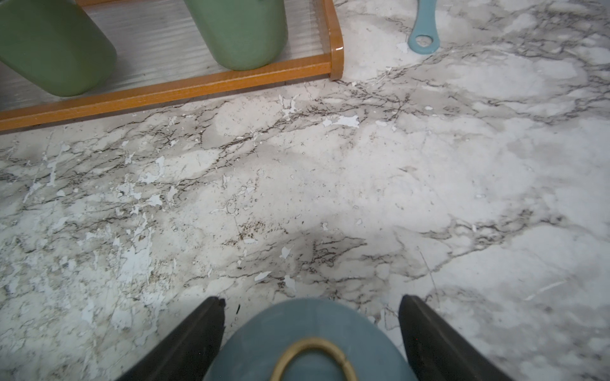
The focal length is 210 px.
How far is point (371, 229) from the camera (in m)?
0.158
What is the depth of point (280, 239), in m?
0.161
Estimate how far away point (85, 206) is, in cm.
18.3
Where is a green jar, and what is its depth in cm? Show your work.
Pixel: (242, 27)
Endpoints: (201, 35), (287, 35)
Apparent span = 287 - 201 = 86 px
Physical span ≈ 7.2 cm
Depth = focal length · physical span / apparent span = 210 · 7.2 / 86 = 17.6 cm
